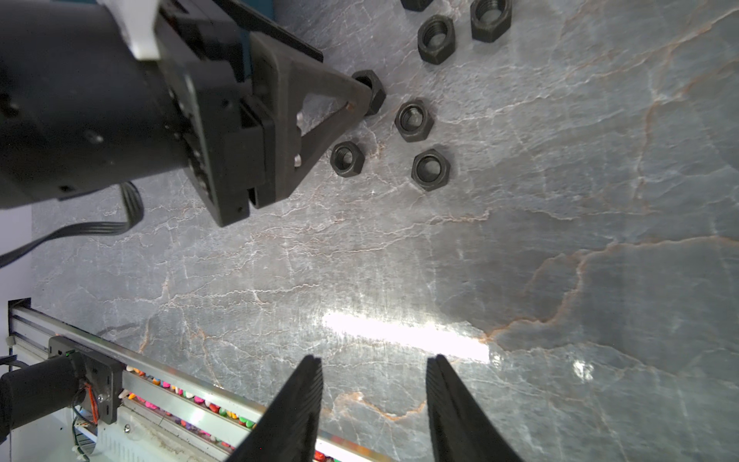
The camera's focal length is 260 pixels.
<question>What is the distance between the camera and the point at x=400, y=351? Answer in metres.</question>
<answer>0.169 metres</answer>
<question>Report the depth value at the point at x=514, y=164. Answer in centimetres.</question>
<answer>14.3 centimetres</answer>
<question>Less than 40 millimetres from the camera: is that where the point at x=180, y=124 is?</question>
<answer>no</answer>
